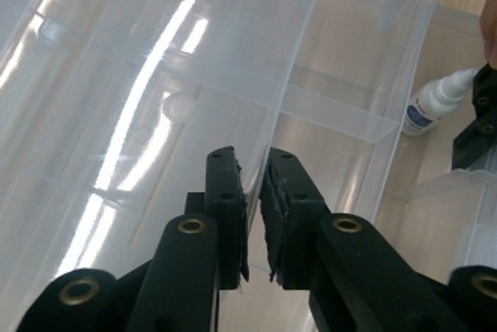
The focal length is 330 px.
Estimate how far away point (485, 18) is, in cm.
16.4
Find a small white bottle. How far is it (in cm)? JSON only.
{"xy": [434, 101], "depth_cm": 24.7}
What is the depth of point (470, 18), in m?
0.321
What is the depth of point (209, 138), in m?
0.288
